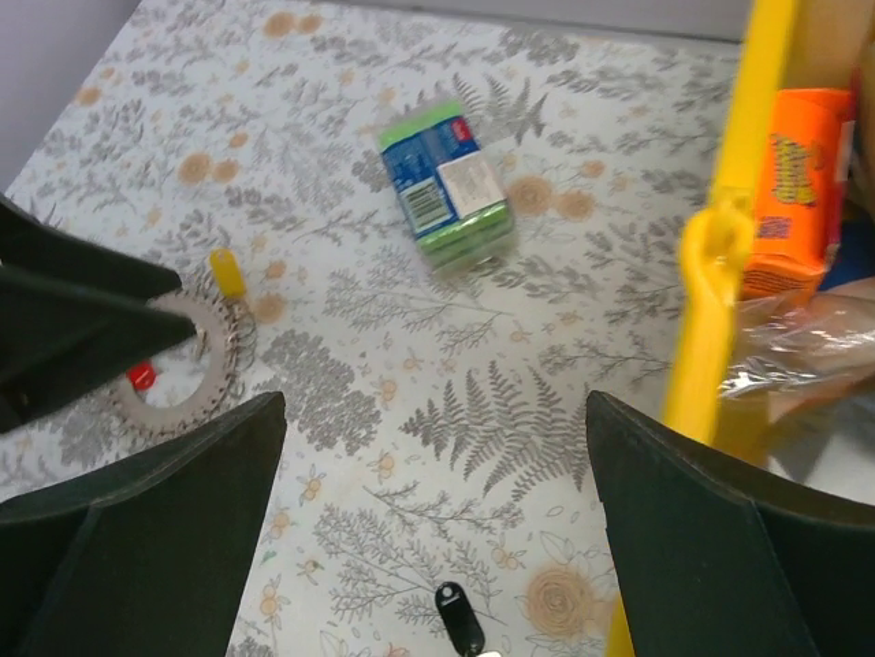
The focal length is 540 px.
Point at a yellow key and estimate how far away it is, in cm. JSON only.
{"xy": [226, 273], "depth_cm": 48.2}
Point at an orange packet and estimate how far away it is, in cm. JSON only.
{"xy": [797, 205], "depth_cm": 25.5}
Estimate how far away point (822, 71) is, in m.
0.275
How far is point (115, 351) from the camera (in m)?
0.244
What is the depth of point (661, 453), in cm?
9.9
